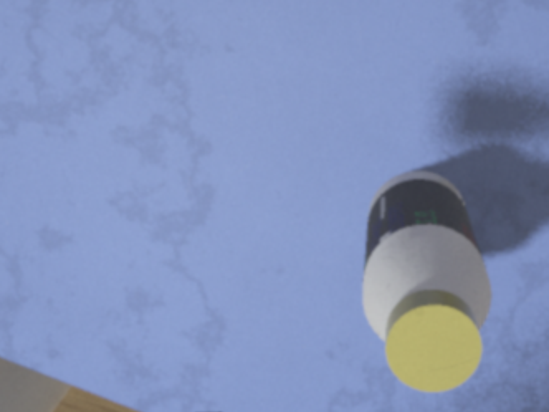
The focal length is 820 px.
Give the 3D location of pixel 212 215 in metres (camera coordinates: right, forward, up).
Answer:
(-0.029, 0.393, -0.005)

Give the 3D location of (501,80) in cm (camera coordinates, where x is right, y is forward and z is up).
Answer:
(10.0, 35.8, 5.6)

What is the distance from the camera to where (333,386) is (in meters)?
0.41

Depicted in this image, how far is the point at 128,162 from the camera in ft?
1.28

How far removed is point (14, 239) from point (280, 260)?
12.7cm

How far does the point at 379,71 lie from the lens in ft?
1.20

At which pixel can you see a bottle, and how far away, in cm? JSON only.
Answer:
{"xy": [425, 282], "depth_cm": 26.4}

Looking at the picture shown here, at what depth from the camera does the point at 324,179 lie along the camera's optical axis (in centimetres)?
38.1

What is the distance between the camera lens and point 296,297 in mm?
399

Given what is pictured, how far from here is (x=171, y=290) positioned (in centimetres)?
40.7

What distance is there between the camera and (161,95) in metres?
0.38

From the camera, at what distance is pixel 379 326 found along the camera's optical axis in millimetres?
279
